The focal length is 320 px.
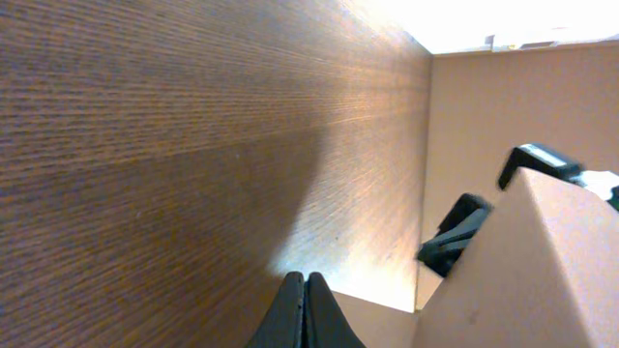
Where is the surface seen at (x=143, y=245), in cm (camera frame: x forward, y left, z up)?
(14.3, 7.7, -3.2)

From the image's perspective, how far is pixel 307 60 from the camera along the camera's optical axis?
0.855 feet

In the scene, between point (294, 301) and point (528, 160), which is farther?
point (528, 160)

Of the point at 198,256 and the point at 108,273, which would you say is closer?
the point at 108,273

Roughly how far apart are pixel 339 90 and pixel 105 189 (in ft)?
0.806

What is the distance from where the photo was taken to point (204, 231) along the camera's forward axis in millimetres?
175

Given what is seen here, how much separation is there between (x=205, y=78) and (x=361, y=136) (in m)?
0.253

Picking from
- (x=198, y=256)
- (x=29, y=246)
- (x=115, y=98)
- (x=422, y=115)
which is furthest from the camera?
(x=422, y=115)

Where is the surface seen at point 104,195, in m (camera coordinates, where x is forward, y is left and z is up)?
(0.126, 0.083, -0.008)

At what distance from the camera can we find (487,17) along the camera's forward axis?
52.6 centimetres

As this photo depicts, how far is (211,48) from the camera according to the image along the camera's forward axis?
0.556ft

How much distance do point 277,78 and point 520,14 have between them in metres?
0.504

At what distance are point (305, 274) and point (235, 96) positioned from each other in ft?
0.567

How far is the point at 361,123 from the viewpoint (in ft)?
1.271

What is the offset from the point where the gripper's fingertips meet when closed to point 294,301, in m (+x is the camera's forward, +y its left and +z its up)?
(-0.022, 0.003, 0.004)

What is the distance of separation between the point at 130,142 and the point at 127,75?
0.091 feet

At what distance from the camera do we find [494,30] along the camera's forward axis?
0.611 m

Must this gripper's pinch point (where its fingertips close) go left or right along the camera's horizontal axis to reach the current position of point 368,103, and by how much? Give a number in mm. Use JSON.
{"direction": "right", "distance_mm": 74}

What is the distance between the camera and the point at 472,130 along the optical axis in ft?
2.868

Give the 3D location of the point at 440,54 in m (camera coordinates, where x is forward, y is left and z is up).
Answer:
(0.867, -0.359, 0.334)

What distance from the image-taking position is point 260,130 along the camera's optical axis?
214 millimetres

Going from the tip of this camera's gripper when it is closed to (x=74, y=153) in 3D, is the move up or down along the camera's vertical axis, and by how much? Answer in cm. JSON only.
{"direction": "up", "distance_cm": 4.2}

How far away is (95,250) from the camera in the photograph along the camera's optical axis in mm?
124

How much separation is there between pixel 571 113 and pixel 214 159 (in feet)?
3.119

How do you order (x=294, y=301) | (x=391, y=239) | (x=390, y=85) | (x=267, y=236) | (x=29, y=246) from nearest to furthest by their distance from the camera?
(x=294, y=301)
(x=29, y=246)
(x=267, y=236)
(x=390, y=85)
(x=391, y=239)

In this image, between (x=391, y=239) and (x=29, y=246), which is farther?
(x=391, y=239)

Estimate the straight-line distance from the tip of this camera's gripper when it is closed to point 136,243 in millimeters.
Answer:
89
